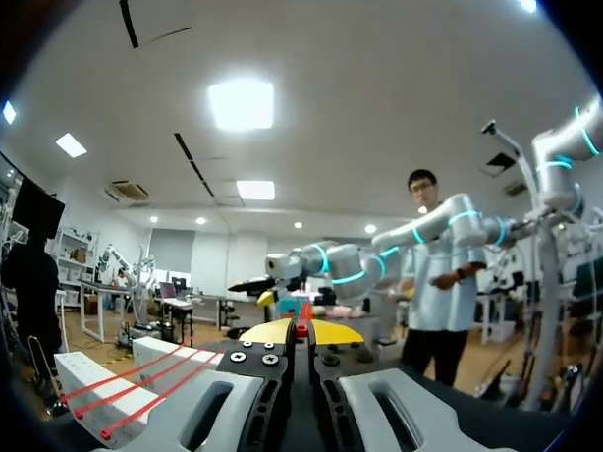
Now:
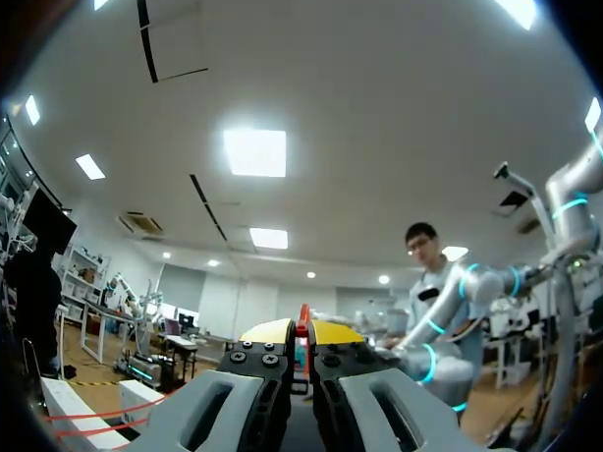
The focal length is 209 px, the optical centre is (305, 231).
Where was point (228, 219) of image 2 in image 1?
[214, 174]
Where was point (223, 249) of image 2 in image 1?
[210, 205]
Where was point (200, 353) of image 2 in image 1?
[196, 313]
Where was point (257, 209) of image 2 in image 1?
[244, 162]
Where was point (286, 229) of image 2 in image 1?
[273, 179]
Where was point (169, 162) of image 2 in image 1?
[153, 124]
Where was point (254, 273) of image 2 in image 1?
[243, 227]
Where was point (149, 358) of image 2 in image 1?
[148, 326]
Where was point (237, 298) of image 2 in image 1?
[226, 253]
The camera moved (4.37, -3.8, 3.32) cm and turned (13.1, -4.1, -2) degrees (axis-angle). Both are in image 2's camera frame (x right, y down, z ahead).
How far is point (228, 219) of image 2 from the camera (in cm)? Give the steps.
In image 1: (214, 174)
Lens distortion: too large to triangulate
Depth ~ 307.6 cm
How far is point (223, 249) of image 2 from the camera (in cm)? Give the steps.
In image 1: (210, 205)
Lens distortion: too large to triangulate
Depth ~ 400.8 cm
